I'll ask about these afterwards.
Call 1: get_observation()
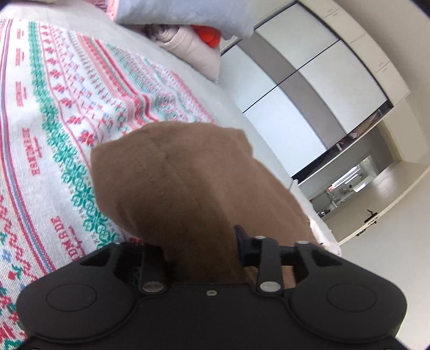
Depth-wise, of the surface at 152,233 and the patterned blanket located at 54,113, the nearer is the surface at 152,233.
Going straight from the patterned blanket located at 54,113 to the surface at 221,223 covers 15.2 centimeters.
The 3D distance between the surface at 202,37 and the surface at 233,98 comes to 126.9 centimeters.
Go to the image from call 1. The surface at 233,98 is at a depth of 200.1 centimeters.
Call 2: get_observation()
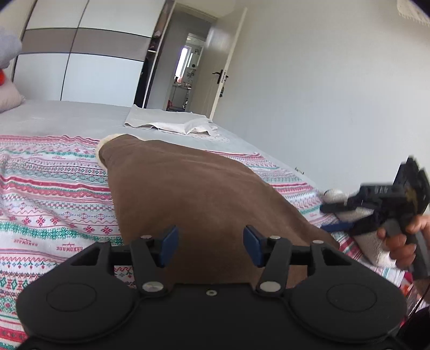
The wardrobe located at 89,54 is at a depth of 142.4 centimeters.
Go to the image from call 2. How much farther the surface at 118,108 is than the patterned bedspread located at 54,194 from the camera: 91.5 centimeters.
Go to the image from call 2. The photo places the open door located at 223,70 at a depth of 198.0 centimeters.
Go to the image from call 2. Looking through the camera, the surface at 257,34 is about 163.7 centimeters away.
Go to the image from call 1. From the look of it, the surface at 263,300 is 5.4 centimeters from the camera.
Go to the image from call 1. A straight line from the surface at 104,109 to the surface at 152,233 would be 14.1 centimeters long.
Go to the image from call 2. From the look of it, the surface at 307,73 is 128.8 centimeters from the camera.
